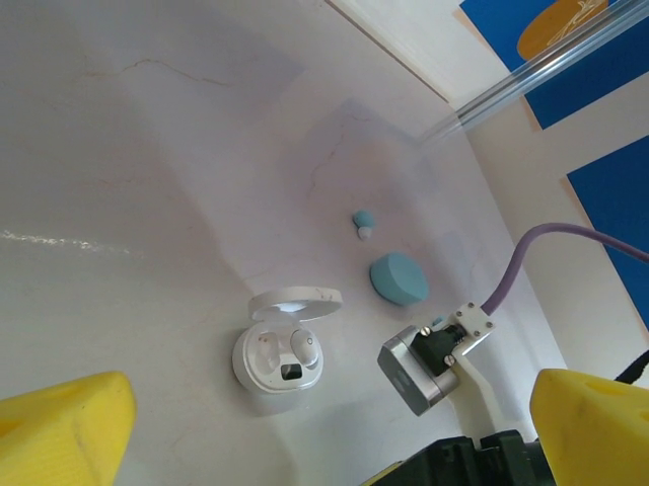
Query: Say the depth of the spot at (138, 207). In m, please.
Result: The depth is 0.22 m.
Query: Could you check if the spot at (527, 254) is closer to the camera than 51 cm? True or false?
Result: false
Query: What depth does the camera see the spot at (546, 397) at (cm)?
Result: It's roughly 9 cm from the lens.
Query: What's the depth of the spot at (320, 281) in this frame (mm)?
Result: 306 mm or so.
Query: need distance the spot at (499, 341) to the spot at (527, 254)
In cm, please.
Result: My estimate is 36 cm.
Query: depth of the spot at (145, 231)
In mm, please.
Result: I'd say 217 mm.
